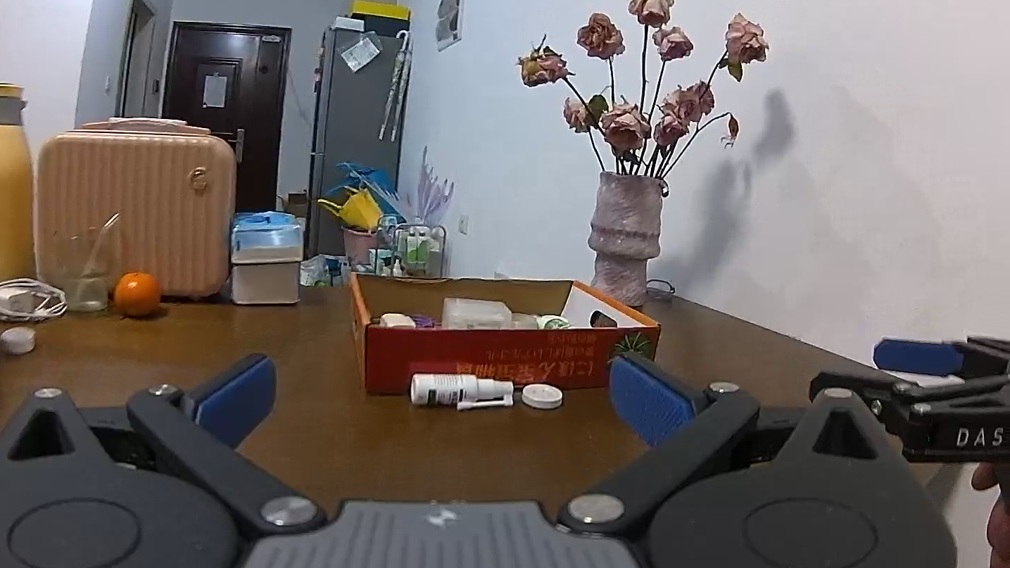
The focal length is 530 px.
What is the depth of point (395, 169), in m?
3.438
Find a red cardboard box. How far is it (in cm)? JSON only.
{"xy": [573, 357], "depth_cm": 52.7}
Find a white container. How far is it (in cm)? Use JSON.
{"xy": [460, 312], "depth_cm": 66.9}
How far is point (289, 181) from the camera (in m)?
4.893
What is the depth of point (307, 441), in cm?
38.9
